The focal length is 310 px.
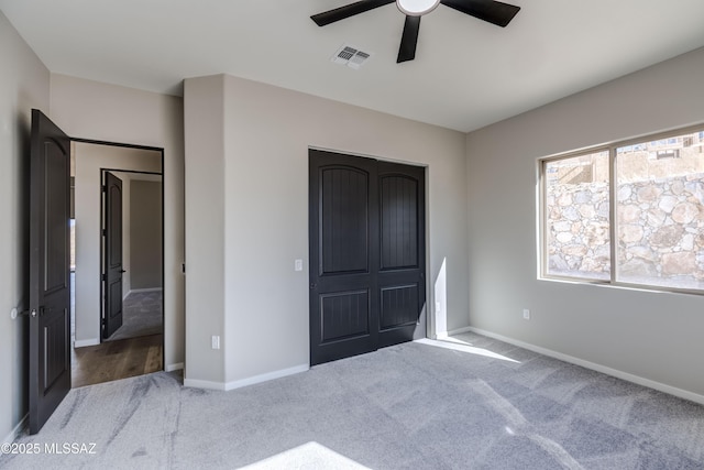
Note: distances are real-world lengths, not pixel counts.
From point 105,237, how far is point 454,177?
187 inches

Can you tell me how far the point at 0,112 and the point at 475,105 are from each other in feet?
13.2

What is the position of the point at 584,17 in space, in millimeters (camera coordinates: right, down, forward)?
(1576, -1476, 2119)

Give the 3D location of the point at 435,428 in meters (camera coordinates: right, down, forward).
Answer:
(0.59, 1.38, 2.22)

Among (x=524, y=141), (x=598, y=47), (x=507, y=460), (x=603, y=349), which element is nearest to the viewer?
(x=507, y=460)

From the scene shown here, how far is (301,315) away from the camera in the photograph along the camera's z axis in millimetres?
3217

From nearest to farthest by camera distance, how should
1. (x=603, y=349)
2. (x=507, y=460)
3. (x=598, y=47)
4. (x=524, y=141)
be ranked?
1. (x=507, y=460)
2. (x=598, y=47)
3. (x=603, y=349)
4. (x=524, y=141)

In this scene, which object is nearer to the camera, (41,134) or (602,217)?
(41,134)

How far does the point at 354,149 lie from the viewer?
11.7 feet

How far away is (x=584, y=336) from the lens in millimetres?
3236

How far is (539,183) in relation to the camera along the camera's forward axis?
3.69m

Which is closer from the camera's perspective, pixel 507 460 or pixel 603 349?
pixel 507 460

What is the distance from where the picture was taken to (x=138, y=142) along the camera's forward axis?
3.03m

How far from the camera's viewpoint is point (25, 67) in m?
2.32

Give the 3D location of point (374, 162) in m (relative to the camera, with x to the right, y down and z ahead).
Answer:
(0.27, -0.87, 3.76)

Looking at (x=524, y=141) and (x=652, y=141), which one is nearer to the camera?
(x=652, y=141)

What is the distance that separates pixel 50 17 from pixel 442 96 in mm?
3235

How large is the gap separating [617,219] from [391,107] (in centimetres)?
260

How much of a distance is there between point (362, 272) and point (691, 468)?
2.78 m

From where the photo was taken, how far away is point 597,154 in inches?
128

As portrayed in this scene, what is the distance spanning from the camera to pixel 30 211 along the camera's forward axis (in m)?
2.16

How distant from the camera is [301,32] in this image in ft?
7.46

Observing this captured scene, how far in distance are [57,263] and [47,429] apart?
1214 mm
